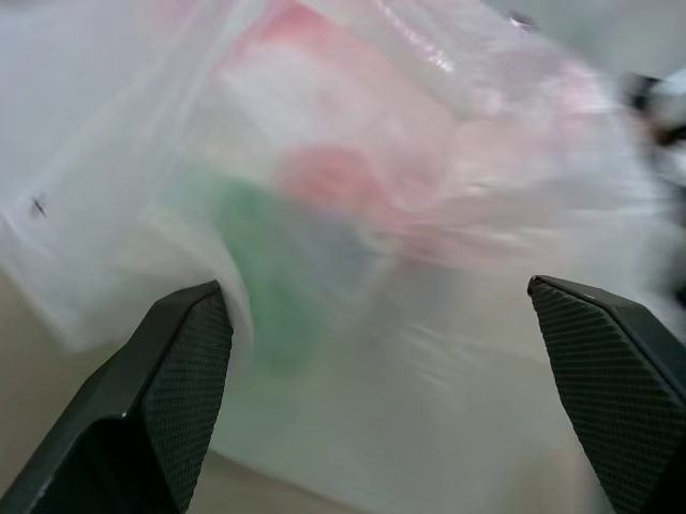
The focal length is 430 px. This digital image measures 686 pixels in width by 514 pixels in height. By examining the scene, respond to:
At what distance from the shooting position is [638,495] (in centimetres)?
6.4

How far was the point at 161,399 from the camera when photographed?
0.198ft

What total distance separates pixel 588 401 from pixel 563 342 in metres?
0.013

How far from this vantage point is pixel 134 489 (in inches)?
2.40

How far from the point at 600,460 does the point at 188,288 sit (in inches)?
3.59

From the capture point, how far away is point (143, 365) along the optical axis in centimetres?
6.1

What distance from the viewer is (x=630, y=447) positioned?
0.069 meters

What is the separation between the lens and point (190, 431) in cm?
7.0

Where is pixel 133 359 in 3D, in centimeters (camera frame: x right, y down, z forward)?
(-3.1, 1.5, 6.3)

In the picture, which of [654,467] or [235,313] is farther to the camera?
[235,313]

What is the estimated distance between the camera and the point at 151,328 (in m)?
0.069

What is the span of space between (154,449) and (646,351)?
74 mm

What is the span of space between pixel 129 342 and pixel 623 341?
0.261 ft

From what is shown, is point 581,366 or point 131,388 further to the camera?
point 581,366

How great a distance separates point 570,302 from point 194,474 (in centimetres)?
7.8

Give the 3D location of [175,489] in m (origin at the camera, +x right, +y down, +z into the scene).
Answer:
(-0.027, 0.037, 0.067)

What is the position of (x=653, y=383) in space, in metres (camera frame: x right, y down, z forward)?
(0.045, 0.018, 0.061)

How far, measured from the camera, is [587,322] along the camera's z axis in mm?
79

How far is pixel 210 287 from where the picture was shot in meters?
0.085

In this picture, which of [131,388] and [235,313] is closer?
[131,388]

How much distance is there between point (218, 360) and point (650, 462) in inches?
3.02
